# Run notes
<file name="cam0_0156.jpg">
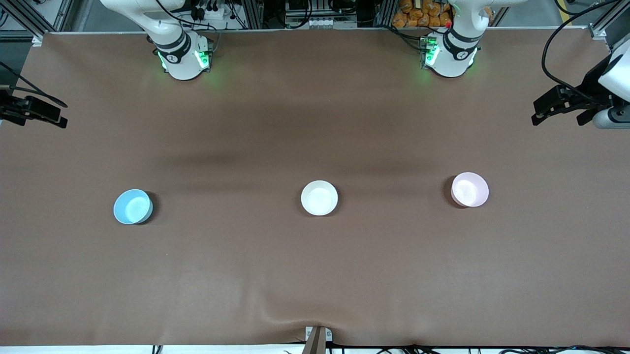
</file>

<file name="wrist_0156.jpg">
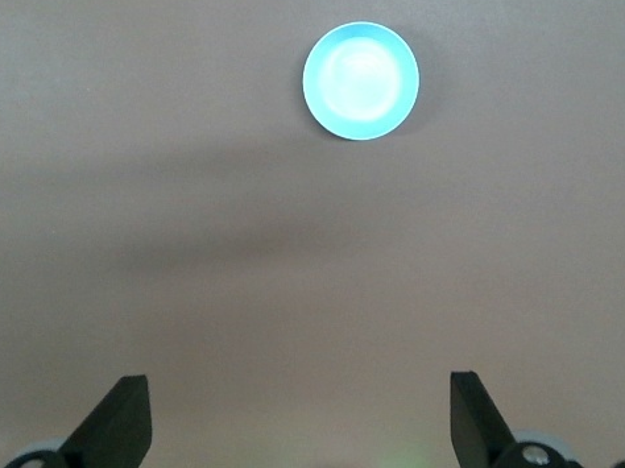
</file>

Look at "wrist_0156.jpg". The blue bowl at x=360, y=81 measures 5.0 inches across.
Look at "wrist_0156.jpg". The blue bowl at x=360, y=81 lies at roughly 22.2 inches from the camera.
